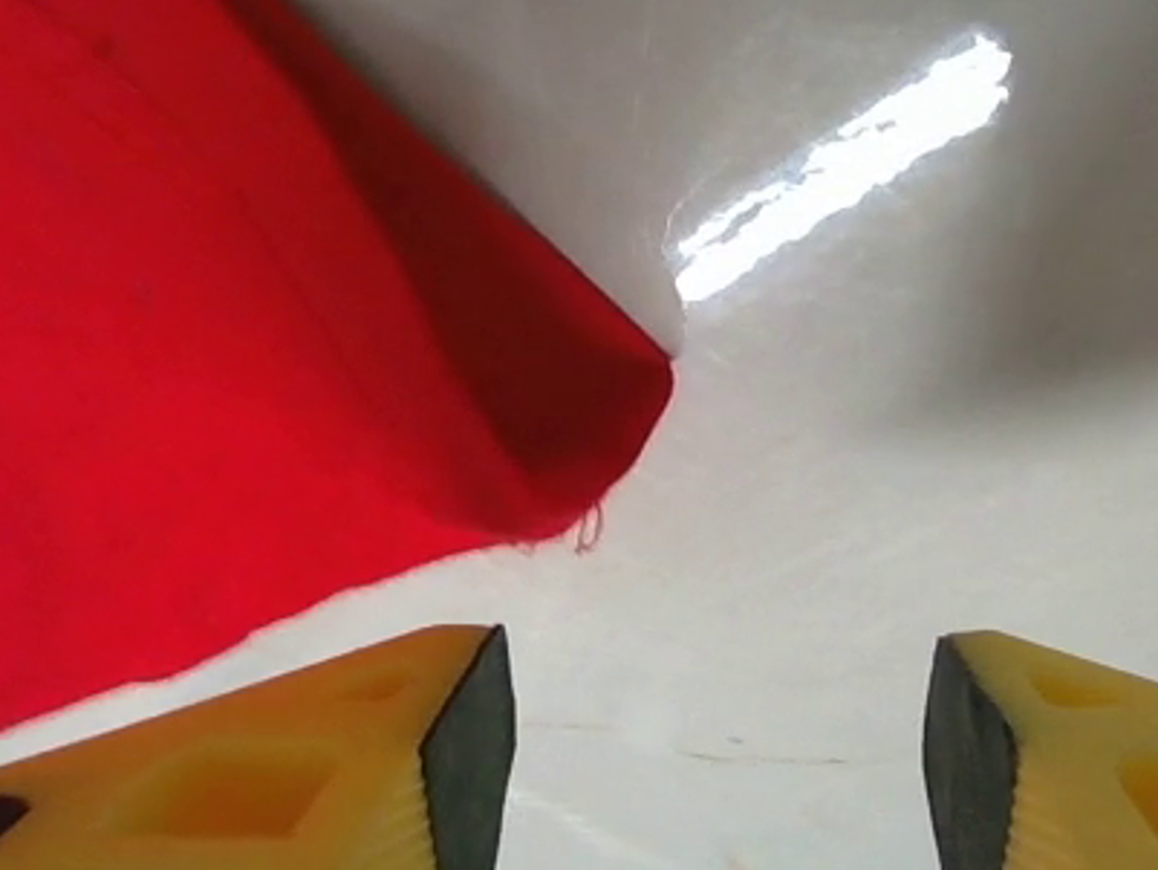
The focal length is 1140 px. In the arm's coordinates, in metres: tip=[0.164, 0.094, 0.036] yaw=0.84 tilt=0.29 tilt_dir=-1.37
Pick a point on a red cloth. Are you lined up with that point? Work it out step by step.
Red cloth: pixel (168, 351)
Where the gripper would land: (766, 451)
Offset right in the picture ≈ -0.063 m
Offset up in the picture ≈ 0.004 m
Picture right, in the arm's axes = (cos(yaw), sin(yaw)) = (cos(0.84), sin(0.84)) = (0.667, 0.745)
Picture up, in the arm's axes = (-sin(yaw), cos(yaw)) = (-0.745, 0.667)
Move = offset right * picture right + offset up * picture up = -0.063 * (0.667, 0.745) + 0.004 * (-0.745, 0.667) = (-0.045, -0.044) m
New position = tip + move = (0.164, 0.094) + (-0.045, -0.044) = (0.119, 0.050) m
Distance to move = sqrt((-0.045)^2 + (-0.044)^2) = 0.063 m
Lined up (within 0.02 m)? 0.063 >= 0.02, so no
